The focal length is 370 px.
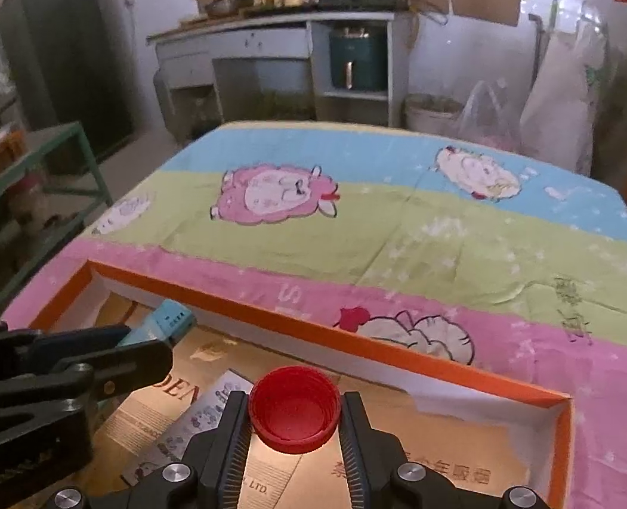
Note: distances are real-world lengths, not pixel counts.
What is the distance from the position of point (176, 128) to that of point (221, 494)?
7.086 feet

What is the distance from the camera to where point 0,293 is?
1.07m

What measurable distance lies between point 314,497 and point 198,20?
6.377ft

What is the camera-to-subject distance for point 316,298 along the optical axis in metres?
0.23

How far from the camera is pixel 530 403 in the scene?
13.4 centimetres

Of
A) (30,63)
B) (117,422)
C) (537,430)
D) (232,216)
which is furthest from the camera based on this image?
(30,63)

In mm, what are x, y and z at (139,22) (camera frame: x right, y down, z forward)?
(-1158, -1671, 1994)

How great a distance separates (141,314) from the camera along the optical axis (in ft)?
0.73

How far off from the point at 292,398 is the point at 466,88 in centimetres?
185.5

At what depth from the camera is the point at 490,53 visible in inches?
55.64

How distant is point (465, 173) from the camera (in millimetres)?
338

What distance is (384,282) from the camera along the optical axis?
9.10 inches

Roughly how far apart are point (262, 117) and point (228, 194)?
1543 millimetres

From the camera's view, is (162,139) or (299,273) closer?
(299,273)

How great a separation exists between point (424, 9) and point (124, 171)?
6.202 ft

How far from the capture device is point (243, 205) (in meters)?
0.32

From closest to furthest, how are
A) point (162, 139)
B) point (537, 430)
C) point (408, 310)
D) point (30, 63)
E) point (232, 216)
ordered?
point (537, 430) → point (408, 310) → point (232, 216) → point (30, 63) → point (162, 139)

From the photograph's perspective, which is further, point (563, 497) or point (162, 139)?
point (162, 139)

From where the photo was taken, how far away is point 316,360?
0.18m

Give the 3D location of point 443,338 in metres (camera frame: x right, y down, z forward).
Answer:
(0.074, 0.046, 0.195)

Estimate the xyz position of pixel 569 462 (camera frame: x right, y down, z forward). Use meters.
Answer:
(0.104, 0.077, 0.102)

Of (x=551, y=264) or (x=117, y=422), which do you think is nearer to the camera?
(x=117, y=422)

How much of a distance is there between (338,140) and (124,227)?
9.76 inches
